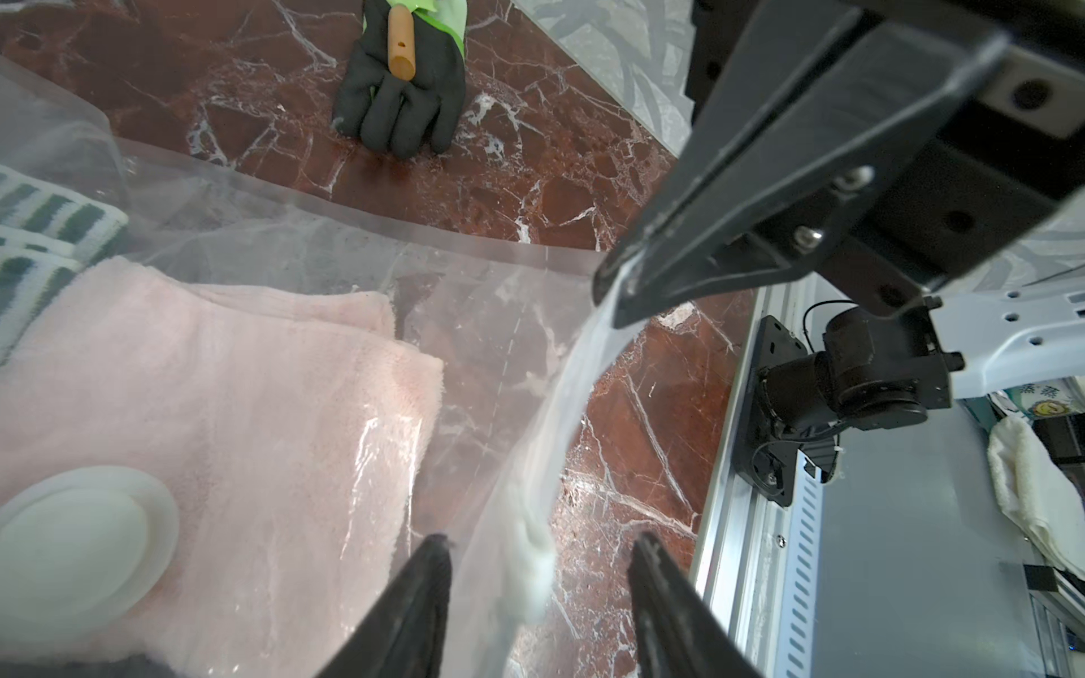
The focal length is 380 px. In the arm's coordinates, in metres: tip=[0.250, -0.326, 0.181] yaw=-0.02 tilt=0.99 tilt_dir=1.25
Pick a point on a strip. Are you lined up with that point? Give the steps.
Strip: pixel (564, 411)
Going straight down, the gripper lands at: (428, 542)
Gap right in the picture ≈ -0.001 m
Gap up in the picture ≈ 0.028 m
Picture right, in the arm's axes = (cos(yaw), sin(yaw)) = (cos(-0.02), sin(-0.02)) = (1.000, -0.020)
Picture up, in the arm's axes = (-sin(yaw), cos(yaw)) = (0.020, 1.000)
Move = gap right · picture right + gap up · picture up = -0.001 · (1.000, -0.020) + 0.028 · (0.020, 1.000) = (0.000, 0.028) m
Target = tip + move = (0.250, -0.326) + (0.000, 0.028) = (0.250, -0.298) m
Distance to move = √(0.000² + 0.028²) = 0.028 m
Lined up (within 0.02 m)? 0.028 ≥ 0.02, so no
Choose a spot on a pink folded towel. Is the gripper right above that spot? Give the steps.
Pink folded towel: pixel (234, 411)
Going straight down, the gripper lands at: (428, 542)
Gap right in the picture ≈ -0.103 m
Gap up in the picture ≈ 0.052 m
Picture right, in the arm's axes = (cos(yaw), sin(yaw)) = (cos(-0.02), sin(-0.02)) = (1.000, -0.020)
Picture up, in the arm's axes = (-sin(yaw), cos(yaw)) = (0.020, 1.000)
Move = gap right · picture right + gap up · picture up = -0.103 · (1.000, -0.020) + 0.052 · (0.020, 1.000) = (-0.102, 0.054) m
Target = tip + move = (0.250, -0.326) + (-0.102, 0.054) = (0.148, -0.272) m
Distance to move = √((-0.102)² + 0.054²) = 0.115 m
Lined up (within 0.02 m)? 0.115 ≥ 0.02, so no
